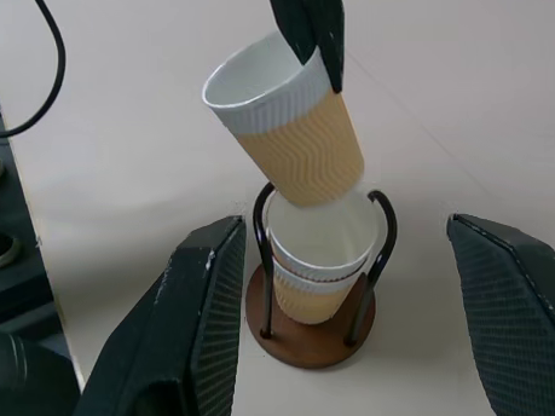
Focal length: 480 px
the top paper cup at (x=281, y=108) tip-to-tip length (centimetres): 9.7
